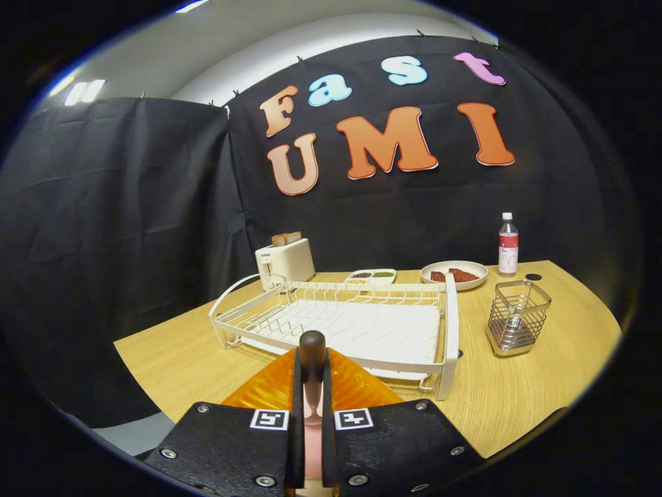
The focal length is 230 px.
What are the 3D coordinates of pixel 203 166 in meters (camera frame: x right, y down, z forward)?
(-0.628, -0.485, 0.940)

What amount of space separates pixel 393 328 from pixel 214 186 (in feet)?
3.503

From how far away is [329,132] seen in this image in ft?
2.683

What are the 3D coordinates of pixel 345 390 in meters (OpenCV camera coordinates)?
(0.008, 0.075, 0.085)

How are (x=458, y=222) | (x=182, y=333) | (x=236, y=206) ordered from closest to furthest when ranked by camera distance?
1. (x=182, y=333)
2. (x=458, y=222)
3. (x=236, y=206)

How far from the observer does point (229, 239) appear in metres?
1.030

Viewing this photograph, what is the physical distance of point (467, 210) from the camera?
2.158ft

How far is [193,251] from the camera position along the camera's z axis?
2.920 feet

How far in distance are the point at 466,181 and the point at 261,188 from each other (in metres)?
0.898

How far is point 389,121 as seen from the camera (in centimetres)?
69.7

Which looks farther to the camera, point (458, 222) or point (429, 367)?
point (458, 222)

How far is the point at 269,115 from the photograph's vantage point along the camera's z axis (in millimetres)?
919

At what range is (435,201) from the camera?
706mm

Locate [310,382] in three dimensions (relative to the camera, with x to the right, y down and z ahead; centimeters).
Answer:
(-1.0, 8.9, 10.8)

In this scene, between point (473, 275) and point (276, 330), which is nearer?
point (276, 330)

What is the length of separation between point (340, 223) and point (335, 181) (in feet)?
0.646

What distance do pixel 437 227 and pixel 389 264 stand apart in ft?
0.791

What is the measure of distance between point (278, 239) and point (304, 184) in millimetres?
364

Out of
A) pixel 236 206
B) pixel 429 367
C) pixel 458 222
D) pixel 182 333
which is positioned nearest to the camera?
pixel 429 367

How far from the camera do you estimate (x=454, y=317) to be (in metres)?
0.197

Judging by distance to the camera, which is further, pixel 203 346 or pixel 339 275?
pixel 339 275

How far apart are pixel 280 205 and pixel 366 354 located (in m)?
0.870

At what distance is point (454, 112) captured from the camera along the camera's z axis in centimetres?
57.5
